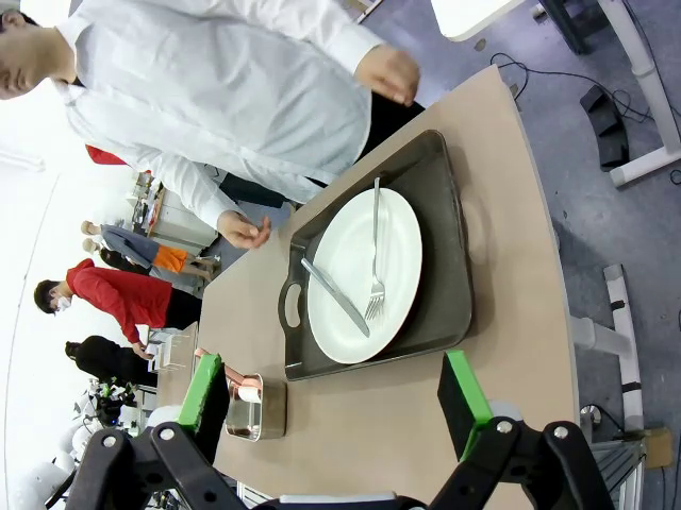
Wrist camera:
camera-to-point (577,154) distance (centimeters)	109.3
camera-to-point (341,395) distance (centimeters)	55.2
distance camera to point (32,106) (centimeters)	346.4
